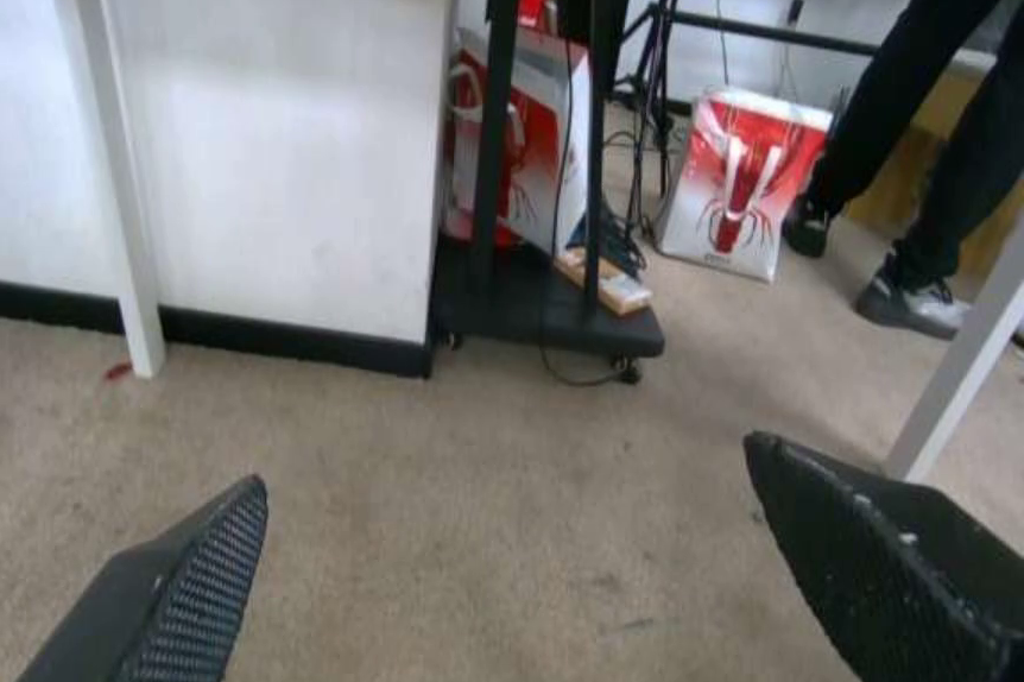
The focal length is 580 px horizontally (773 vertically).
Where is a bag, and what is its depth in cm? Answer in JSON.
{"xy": [752, 141], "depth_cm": 130.3}
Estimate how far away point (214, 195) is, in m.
0.823
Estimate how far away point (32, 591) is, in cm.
59.7
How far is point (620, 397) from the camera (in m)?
0.992
